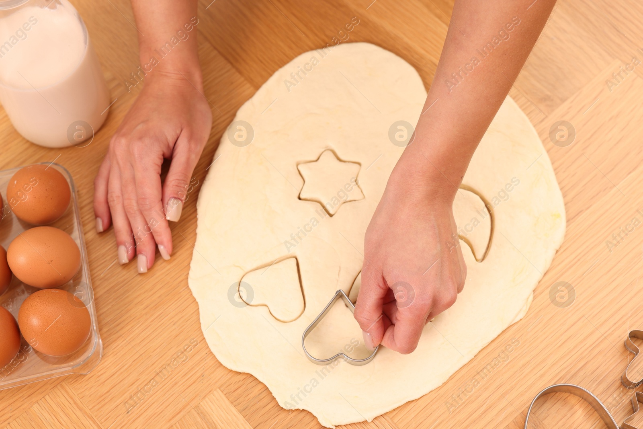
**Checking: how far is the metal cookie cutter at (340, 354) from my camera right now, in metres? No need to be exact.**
It's about 0.55 metres away.

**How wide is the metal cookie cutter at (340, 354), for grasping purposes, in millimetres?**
Looks like 56 millimetres.

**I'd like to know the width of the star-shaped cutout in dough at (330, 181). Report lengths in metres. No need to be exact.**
It's about 0.05 metres across.

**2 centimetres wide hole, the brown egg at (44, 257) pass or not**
no

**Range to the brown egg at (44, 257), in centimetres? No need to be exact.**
I'd say 55 centimetres.

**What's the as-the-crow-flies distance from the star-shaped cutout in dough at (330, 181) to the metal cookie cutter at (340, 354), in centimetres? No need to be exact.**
It's about 14 centimetres.

